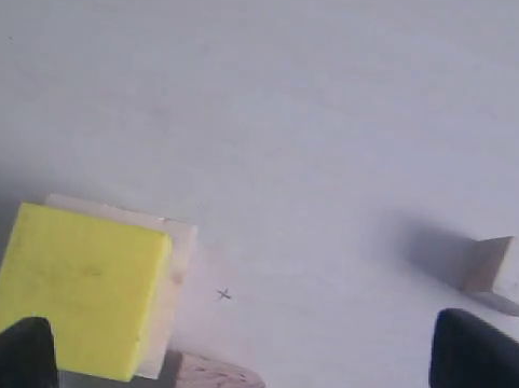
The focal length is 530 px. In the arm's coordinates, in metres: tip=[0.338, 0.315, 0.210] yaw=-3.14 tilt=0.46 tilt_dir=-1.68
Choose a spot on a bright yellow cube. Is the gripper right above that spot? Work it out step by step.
Bright yellow cube: at (79, 271)
Going straight down, the gripper lands at: (211, 291)
Error right in the picture ≈ -0.057 m
Error up in the picture ≈ 0.015 m
Picture right, in the arm's axes = (cos(yaw), sin(yaw)) = (cos(-3.14), sin(-3.14)) = (-1.000, -0.002)
Picture up, in the arm's axes = (-sin(yaw), cos(yaw)) = (0.002, -1.000)
Move = error right * picture right + error up * picture up = -0.057 * (-1.000, -0.002) + 0.015 * (0.002, -1.000) = (0.057, -0.015) m
New position = tip + move = (0.338, 0.315) + (0.057, -0.015) = (0.395, 0.300) m
Length of the move = sqrt(0.057^2 + (-0.015)^2) = 0.059 m
Lined up (within 0.02 m)? 0.059 >= 0.02, so no
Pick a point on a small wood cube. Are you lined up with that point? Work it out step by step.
Small wood cube: at (517, 278)
Going straight down, the gripper lands at: (211, 291)
Error right in the picture ≈ 0.187 m
Error up in the picture ≈ 0.014 m
Picture right, in the arm's axes = (cos(yaw), sin(yaw)) = (cos(-3.14), sin(-3.14)) = (-1.000, -0.002)
Picture up, in the arm's axes = (-sin(yaw), cos(yaw)) = (0.002, -1.000)
Move = error right * picture right + error up * picture up = 0.187 * (-1.000, -0.002) + 0.014 * (0.002, -1.000) = (-0.187, -0.014) m
New position = tip + move = (0.338, 0.315) + (-0.187, -0.014) = (0.151, 0.301) m
Length of the move = sqrt((-0.187)^2 + (-0.014)^2) = 0.188 m
Lined up (within 0.02 m)? 0.188 >= 0.02, so no
